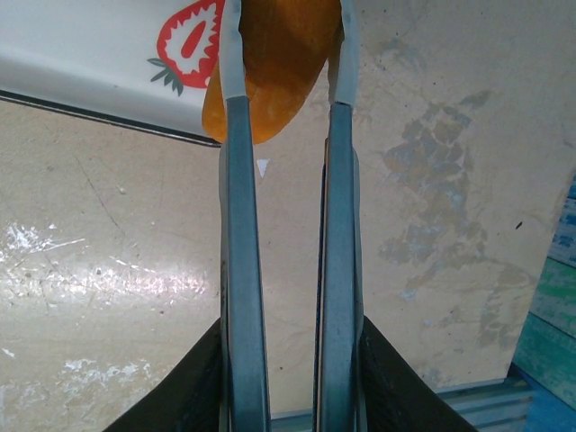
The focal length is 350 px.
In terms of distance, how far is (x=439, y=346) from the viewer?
0.380 m

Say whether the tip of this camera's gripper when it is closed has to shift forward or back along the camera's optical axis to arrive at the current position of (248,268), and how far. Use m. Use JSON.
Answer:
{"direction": "back", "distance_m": 0.017}

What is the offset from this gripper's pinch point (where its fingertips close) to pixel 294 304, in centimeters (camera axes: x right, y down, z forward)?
(0.4, 4.6, 21.0)

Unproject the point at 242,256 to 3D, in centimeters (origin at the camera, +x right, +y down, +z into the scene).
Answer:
(-1.0, 1.0, 7.9)

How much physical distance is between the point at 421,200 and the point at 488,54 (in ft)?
0.442

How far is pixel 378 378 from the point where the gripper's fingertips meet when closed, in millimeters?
34

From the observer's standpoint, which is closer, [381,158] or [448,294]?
[381,158]

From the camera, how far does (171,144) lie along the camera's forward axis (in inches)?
9.39

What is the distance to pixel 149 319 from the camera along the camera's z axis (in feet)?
0.879

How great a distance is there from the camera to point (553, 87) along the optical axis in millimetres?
330

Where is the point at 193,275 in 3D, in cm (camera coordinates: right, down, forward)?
(-7.3, 4.7, 26.9)

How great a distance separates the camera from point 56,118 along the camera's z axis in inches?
8.40

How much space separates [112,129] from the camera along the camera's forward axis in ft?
0.737

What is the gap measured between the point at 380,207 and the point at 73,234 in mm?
236

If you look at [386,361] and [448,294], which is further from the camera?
[448,294]

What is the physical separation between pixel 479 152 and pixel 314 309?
0.209 metres

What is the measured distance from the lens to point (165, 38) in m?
0.217

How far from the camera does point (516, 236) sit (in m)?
0.370

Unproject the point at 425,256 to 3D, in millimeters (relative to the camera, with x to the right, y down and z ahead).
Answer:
(132, 41, 338)

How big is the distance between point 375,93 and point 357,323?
0.235 m

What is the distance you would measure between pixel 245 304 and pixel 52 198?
208 millimetres

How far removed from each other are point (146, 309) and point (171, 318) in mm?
21

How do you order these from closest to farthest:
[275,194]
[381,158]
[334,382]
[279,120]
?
[334,382] → [279,120] → [275,194] → [381,158]

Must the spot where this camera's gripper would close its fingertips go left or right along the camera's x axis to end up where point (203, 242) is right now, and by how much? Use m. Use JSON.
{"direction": "left", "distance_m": 0.065}

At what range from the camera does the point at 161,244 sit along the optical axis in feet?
0.836

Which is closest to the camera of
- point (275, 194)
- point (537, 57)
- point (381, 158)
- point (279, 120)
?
point (279, 120)

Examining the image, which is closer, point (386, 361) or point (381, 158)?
point (386, 361)
